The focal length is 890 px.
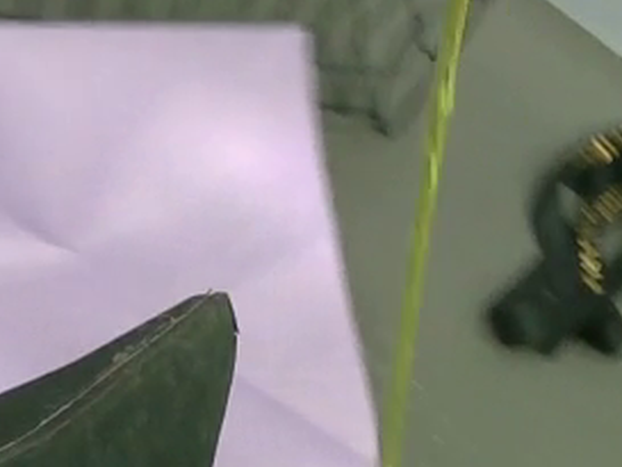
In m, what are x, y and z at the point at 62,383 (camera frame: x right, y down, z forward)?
(-0.028, 0.017, 0.110)

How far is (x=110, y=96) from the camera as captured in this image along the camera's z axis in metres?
0.486

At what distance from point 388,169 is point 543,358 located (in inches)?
6.33

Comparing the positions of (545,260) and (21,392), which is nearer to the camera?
(21,392)

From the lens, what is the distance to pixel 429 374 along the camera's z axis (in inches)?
20.21

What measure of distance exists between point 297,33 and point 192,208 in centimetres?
12.0

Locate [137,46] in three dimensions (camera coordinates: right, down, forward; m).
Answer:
(-0.089, -0.099, 0.487)

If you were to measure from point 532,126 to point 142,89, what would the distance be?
1.017 ft

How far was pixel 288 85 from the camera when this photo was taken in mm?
527

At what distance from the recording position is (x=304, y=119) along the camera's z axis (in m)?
0.530

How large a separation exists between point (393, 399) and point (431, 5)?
1.138 ft

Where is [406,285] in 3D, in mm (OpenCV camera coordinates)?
(58, 31, 537)

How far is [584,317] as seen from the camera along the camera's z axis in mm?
549

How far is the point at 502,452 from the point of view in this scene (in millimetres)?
498

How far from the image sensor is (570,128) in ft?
2.222

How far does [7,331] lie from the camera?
0.460m

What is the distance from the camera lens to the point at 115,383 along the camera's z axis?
0.109 meters

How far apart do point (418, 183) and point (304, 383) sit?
175 millimetres

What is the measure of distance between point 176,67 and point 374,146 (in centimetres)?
15.9

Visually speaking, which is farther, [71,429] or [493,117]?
[493,117]

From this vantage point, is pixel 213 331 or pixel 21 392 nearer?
pixel 21 392

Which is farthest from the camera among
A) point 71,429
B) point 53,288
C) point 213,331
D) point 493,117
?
point 493,117

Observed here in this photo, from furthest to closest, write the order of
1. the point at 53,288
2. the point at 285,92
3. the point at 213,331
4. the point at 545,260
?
the point at 545,260
the point at 285,92
the point at 53,288
the point at 213,331
